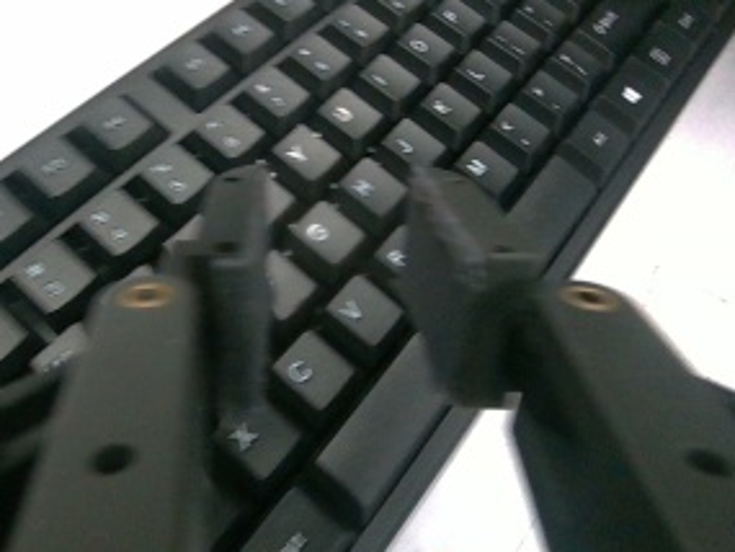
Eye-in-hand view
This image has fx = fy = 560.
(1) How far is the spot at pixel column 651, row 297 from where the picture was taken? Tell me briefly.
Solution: Around 17.7 cm.
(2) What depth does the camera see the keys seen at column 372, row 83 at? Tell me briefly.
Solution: About 15.9 cm.
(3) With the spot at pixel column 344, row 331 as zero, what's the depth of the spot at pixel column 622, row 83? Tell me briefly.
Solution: 5.5 cm farther.
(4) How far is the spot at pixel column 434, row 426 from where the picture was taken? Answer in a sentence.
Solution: That's 12.9 cm.
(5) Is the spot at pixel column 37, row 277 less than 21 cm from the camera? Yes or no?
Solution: yes
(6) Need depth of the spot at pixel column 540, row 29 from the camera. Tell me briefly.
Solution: Around 18.6 cm.
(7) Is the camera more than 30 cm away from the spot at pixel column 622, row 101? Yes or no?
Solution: no
